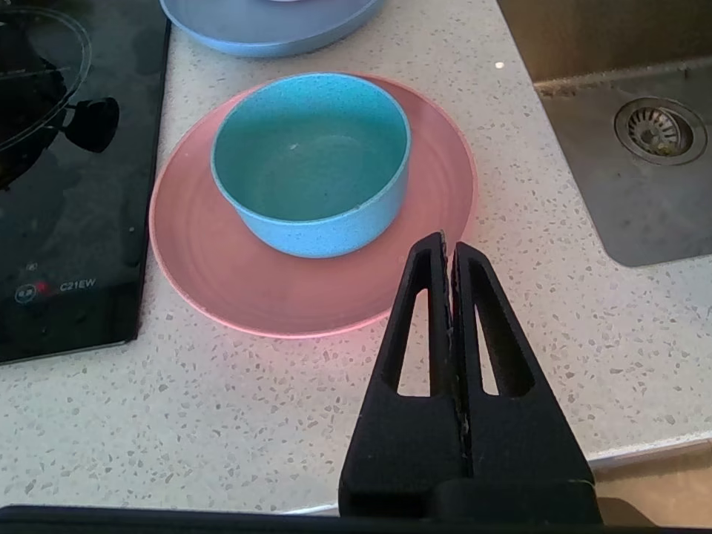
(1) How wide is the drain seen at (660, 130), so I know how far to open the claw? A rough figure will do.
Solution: 10 cm
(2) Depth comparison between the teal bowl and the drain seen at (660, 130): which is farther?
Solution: the drain
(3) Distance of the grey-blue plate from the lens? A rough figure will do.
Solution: 34 cm
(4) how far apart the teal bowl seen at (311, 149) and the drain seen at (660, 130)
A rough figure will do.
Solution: 47 cm
